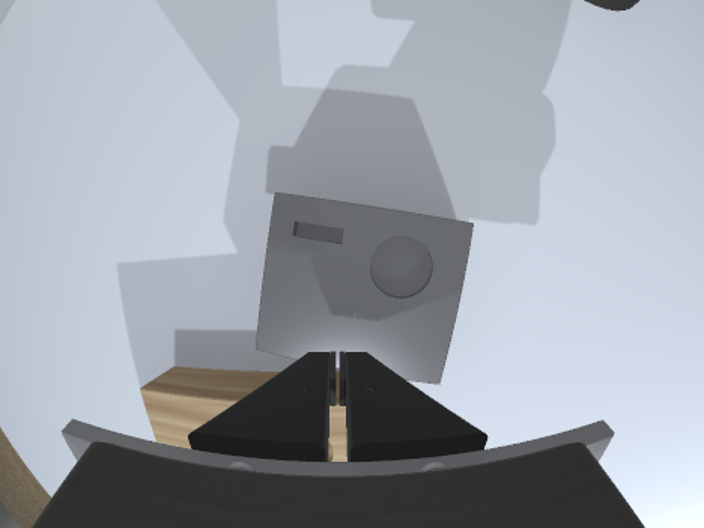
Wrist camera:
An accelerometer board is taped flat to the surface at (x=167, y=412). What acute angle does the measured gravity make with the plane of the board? Approximately 90°
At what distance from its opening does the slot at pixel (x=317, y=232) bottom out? Approximately 5 mm
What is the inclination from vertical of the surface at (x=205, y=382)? Approximately 0°
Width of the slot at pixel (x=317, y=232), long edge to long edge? Approximately 5 mm
